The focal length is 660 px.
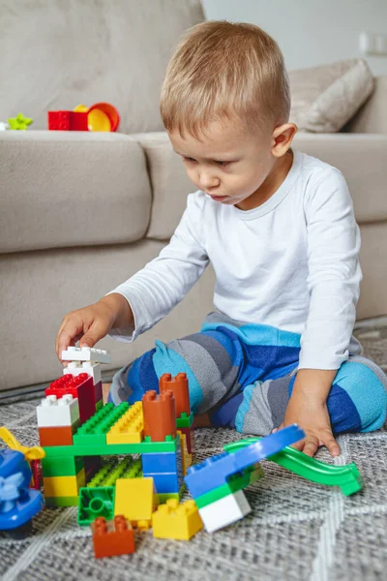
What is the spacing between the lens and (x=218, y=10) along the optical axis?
229 cm

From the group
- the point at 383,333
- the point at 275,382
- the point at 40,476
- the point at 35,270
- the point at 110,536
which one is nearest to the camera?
the point at 110,536

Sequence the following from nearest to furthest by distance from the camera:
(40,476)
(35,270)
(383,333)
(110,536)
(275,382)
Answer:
(110,536) → (40,476) → (275,382) → (35,270) → (383,333)

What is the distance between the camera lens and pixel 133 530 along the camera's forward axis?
1.78ft

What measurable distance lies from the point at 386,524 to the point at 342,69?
54.6 inches

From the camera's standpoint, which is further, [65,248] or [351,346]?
[65,248]

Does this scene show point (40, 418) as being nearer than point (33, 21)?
Yes

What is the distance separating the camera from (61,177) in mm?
1053

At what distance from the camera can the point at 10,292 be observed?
1.06 metres

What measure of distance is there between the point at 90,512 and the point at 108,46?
134cm

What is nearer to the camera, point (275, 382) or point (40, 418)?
point (40, 418)

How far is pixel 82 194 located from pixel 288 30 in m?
1.74

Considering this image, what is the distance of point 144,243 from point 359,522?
0.74 m

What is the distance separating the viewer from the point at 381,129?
164 centimetres

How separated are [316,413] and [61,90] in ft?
3.69

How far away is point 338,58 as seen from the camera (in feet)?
8.84

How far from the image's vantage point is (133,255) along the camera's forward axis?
1191 mm

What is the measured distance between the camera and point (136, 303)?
0.92 m

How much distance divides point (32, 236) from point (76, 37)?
0.79 metres

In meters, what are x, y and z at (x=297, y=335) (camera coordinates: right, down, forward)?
(0.15, 0.06, 0.93)

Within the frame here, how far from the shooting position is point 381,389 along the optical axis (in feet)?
2.66

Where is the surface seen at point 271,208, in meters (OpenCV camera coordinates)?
(0.11, -0.12, 0.92)

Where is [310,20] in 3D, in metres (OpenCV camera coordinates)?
(0.46, -1.06, 2.57)
